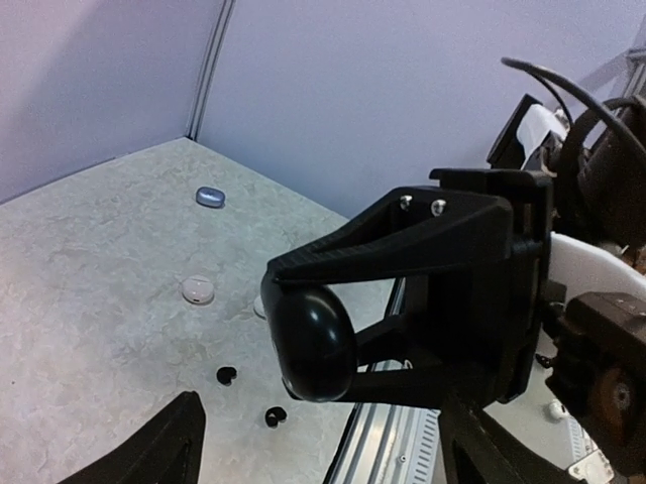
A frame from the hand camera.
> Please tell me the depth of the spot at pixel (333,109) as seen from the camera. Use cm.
about 82.7 centimetres
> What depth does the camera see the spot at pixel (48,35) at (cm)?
about 40.1 centimetres
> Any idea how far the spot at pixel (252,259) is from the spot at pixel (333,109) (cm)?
about 44.8 centimetres
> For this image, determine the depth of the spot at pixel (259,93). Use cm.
about 88.0 centimetres
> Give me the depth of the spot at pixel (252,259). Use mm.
about 615 millimetres
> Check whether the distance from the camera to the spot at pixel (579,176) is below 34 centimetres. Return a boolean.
true
